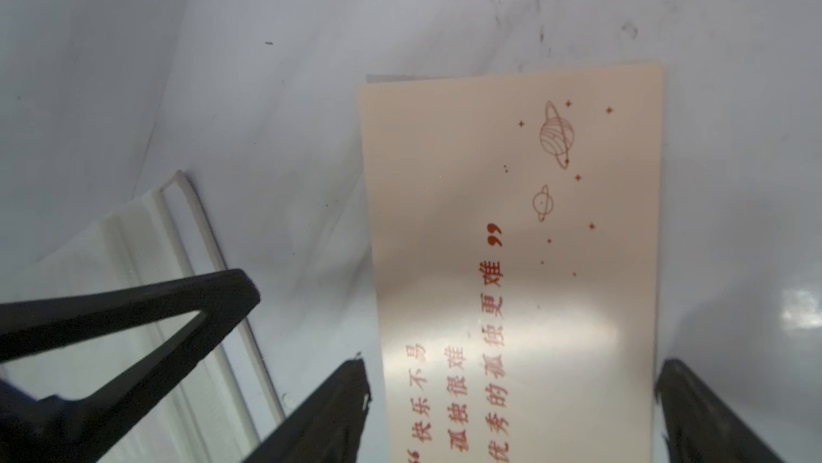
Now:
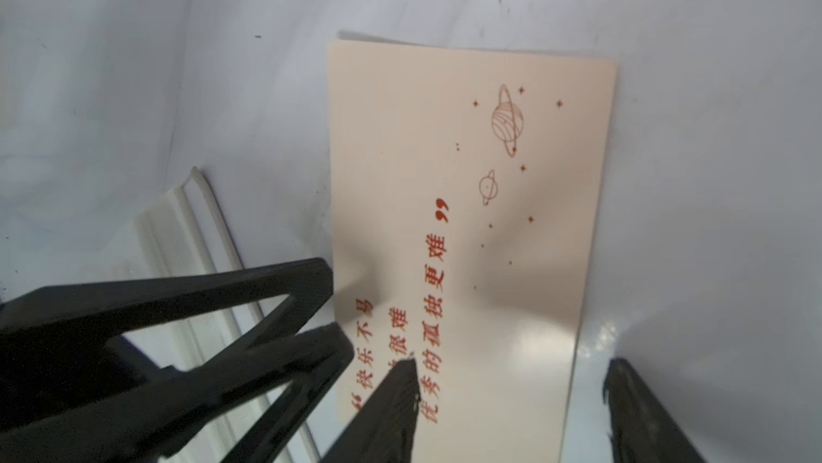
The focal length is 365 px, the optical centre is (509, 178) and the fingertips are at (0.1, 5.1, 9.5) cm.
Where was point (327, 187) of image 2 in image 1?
[347, 209]
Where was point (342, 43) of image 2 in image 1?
[373, 86]
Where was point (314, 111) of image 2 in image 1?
[330, 123]
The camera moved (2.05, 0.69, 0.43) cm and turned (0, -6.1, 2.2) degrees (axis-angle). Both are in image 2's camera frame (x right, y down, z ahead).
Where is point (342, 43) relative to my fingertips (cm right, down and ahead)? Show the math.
Match in image 1: (373, 86)
Lens distortion: small
Corrected for the turn = (373, 86) rotated by (0, 6.1, -2.2) degrees = (412, 93)
Parallax in x = 412 - 342 = 70 px
Pixels from centre = 412 - 509 = -97 px
Depth = (focal length * move right - pixels from centre * move ahead) / parallax = (365 * 2.05 - (-97) * 0.43) / 70 = (748.25 - (-41.71)) / 70 = 789.96 / 70 = 11.3 cm
Right of the camera: about -5.2 cm
Down from the camera: about -3.9 cm
From the fingertips = (right, down, depth) - fingertips = (-5.2, -3.9, 11.3) - (0.1, 5.1, 9.5) = (-5.3, -9.0, 1.8) cm
Would closing now pinch that exact spot? no
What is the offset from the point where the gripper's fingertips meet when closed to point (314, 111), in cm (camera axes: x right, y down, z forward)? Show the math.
Match in image 1: (330, 123)
Lens distortion: small
Corrected for the turn = (330, 123) rotated by (0, 6.1, -2.2) degrees = (374, 131)
Parallax in x = 374 - 314 = 60 px
Pixels from centre = 374 - 509 = -135 px
Depth = (focal length * move right - pixels from centre * move ahead) / parallax = (365 * 2.05 - (-135) * 0.43) / 60 = (748.25 - (-58.05)) / 60 = 806.3 / 60 = 13.4 cm
Right of the camera: about -7.2 cm
Down from the camera: about -2.3 cm
From the fingertips = (right, down, depth) - fingertips = (-7.2, -2.3, 13.4) - (0.1, 5.1, 9.5) = (-7.3, -7.4, 3.9) cm
Would closing now pinch that exact spot? no
